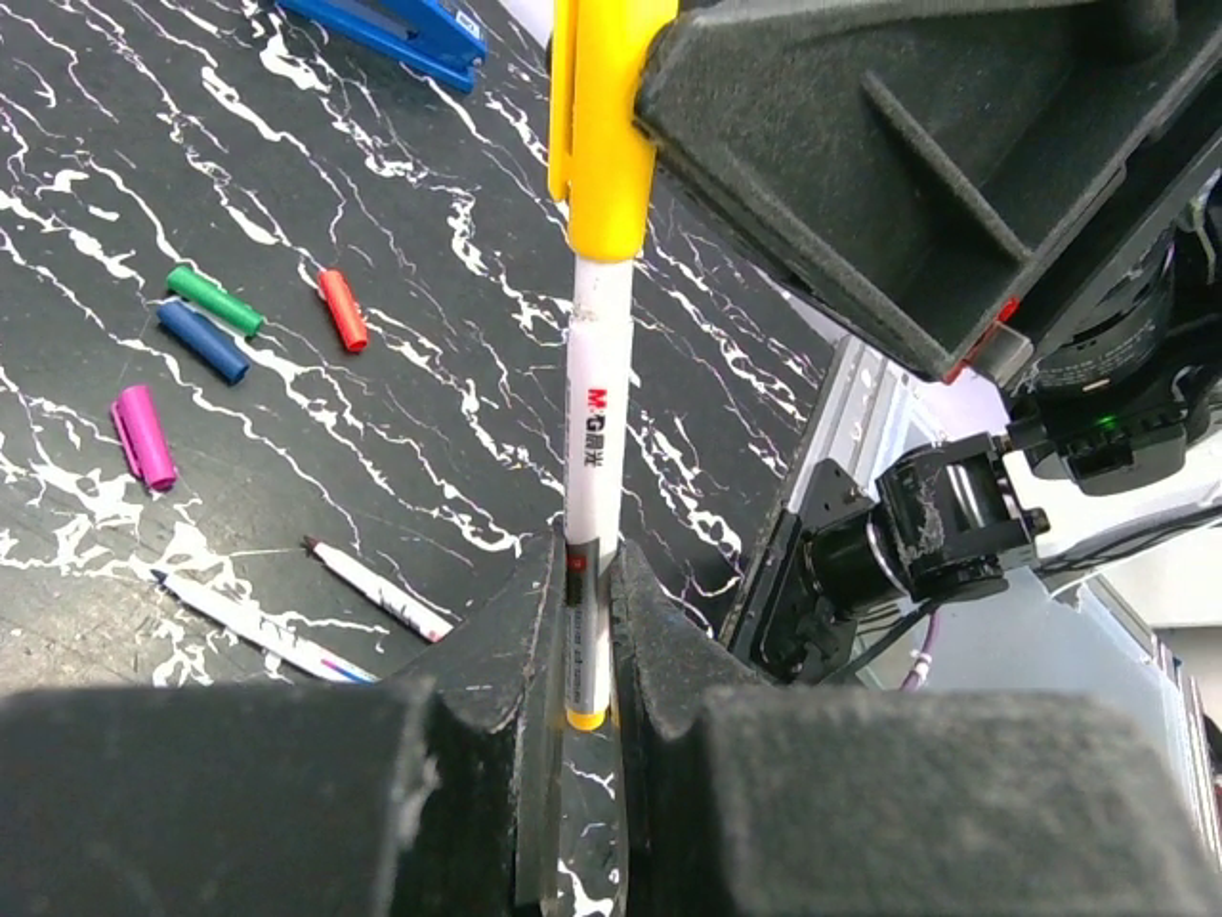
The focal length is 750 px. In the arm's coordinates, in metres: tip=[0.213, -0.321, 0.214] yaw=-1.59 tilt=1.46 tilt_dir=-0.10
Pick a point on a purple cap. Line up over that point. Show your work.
Purple cap: pixel (140, 434)
Going straight down, the gripper lands at: (292, 738)
Offset right in the image ≈ -0.085 m
Offset up in the image ≈ 0.102 m
Image right, in the arm's axes = (cos(yaw), sin(yaw)) = (cos(-1.59), sin(-1.59)) = (-0.019, -1.000)
Image up, in the arm's axes = (-sin(yaw), cos(yaw)) = (1.000, -0.019)
Move = offset right × image right + offset up × image up = -0.085 × (-0.019, -1.000) + 0.102 × (1.000, -0.019) = (0.104, 0.083) m
Goal = tip + move = (0.213, -0.321) + (0.104, 0.083) = (0.317, -0.238) m
Length of the move = √(0.104² + 0.083²) = 0.133 m
Already lined up (within 0.02 m)? 0.133 ≥ 0.02, so no
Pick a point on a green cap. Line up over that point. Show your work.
Green cap: pixel (214, 300)
Going straight down, the gripper lands at: (292, 738)
Offset right in the image ≈ -0.077 m
Offset up in the image ≈ 0.179 m
Image right, in the arm's axes = (cos(yaw), sin(yaw)) = (cos(-1.59), sin(-1.59)) = (-0.019, -1.000)
Image up, in the arm's axes = (-sin(yaw), cos(yaw)) = (1.000, -0.019)
Move = offset right × image right + offset up × image up = -0.077 × (-0.019, -1.000) + 0.179 × (1.000, -0.019) = (0.180, 0.074) m
Goal = tip + move = (0.213, -0.321) + (0.180, 0.074) = (0.393, -0.247) m
Length of the move = √(0.180² + 0.074²) = 0.195 m
Already lined up (within 0.02 m)? 0.195 ≥ 0.02, so no
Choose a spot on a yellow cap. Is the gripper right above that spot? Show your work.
Yellow cap: pixel (602, 134)
Going straight down, the gripper lands at: (292, 738)
Offset right in the image ≈ -0.044 m, after correcting for the viewing angle (in raw pixels, the point is right of the landing spot)
Offset up in the image ≈ 0.019 m
Image right, in the arm's axes = (cos(yaw), sin(yaw)) = (cos(-1.59), sin(-1.59)) = (-0.019, -1.000)
Image up, in the arm's axes = (-sin(yaw), cos(yaw)) = (1.000, -0.019)
Move = offset right × image right + offset up × image up = -0.044 × (-0.019, -1.000) + 0.019 × (1.000, -0.019) = (0.020, 0.044) m
Goal = tip + move = (0.213, -0.321) + (0.020, 0.044) = (0.233, -0.277) m
Length of the move = √(0.020² + 0.044²) = 0.048 m
Lined up (within 0.02 m)? 0.048 ≥ 0.02, so no
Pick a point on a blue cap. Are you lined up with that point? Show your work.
Blue cap: pixel (201, 342)
Going straight down, the gripper lands at: (292, 738)
Offset right in the image ≈ -0.077 m
Offset up in the image ≈ 0.155 m
Image right, in the arm's axes = (cos(yaw), sin(yaw)) = (cos(-1.59), sin(-1.59)) = (-0.019, -1.000)
Image up, in the arm's axes = (-sin(yaw), cos(yaw)) = (1.000, -0.019)
Move = offset right × image right + offset up × image up = -0.077 × (-0.019, -1.000) + 0.155 × (1.000, -0.019) = (0.156, 0.074) m
Goal = tip + move = (0.213, -0.321) + (0.156, 0.074) = (0.369, -0.247) m
Length of the move = √(0.156² + 0.074²) = 0.173 m
Lined up (within 0.02 m)? 0.173 ≥ 0.02, so no
